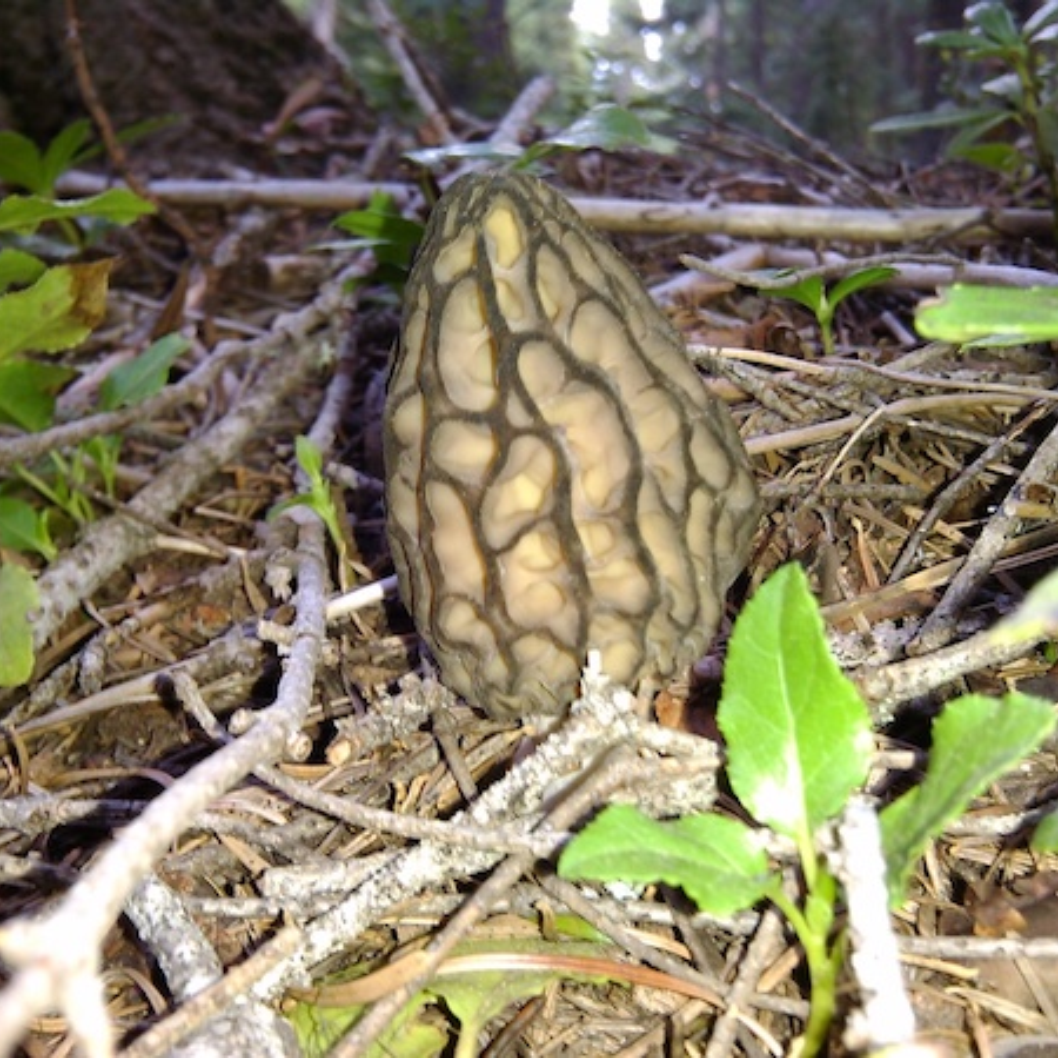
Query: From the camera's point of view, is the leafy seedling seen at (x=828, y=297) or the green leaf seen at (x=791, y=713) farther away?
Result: The leafy seedling
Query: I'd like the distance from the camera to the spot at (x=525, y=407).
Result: Approximately 22.7 cm
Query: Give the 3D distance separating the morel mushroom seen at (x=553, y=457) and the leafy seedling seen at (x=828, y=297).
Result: Approximately 8.9 cm
